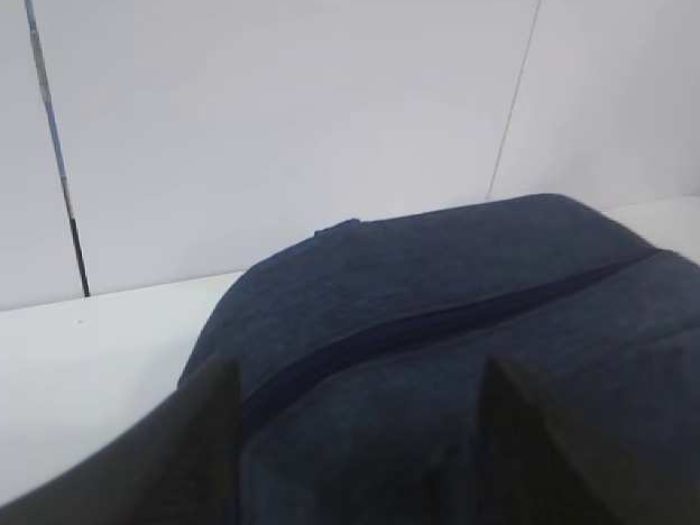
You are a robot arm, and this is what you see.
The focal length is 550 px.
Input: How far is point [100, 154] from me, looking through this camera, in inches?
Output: Close to 15.3 inches.
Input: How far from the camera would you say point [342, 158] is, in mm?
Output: Point [342, 158] sits about 466 millimetres away.
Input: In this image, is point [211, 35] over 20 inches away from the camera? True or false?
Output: False
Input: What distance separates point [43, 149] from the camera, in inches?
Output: The camera is 14.6 inches from point [43, 149].
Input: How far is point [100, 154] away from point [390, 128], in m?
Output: I get 0.228 metres.
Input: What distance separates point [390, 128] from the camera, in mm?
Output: It's roughly 469 millimetres from the lens.
